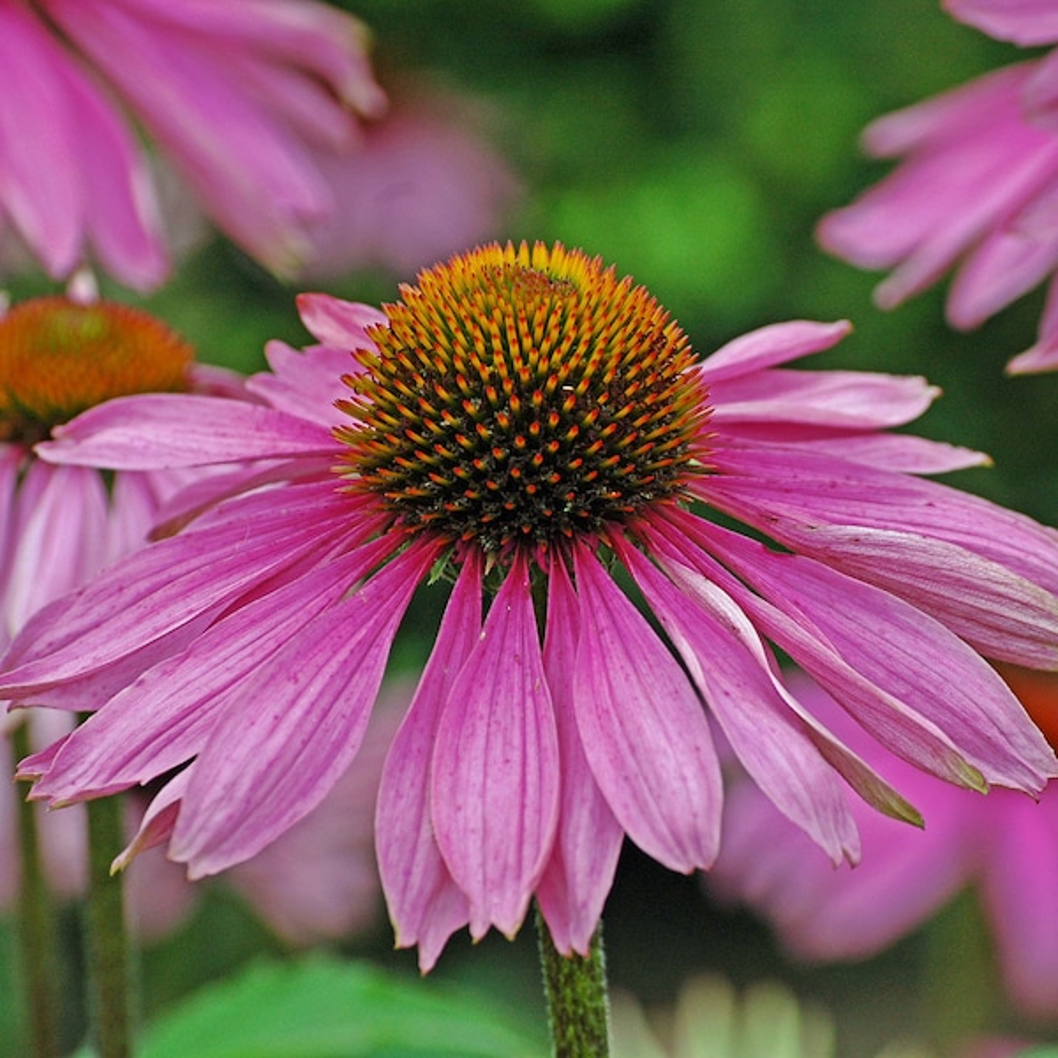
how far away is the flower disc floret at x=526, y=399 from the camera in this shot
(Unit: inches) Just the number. 11
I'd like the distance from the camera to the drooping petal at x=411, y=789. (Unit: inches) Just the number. 9
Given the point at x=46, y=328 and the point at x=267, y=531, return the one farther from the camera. point at x=46, y=328
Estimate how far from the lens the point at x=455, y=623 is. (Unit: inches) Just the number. 10
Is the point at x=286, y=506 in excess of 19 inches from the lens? no
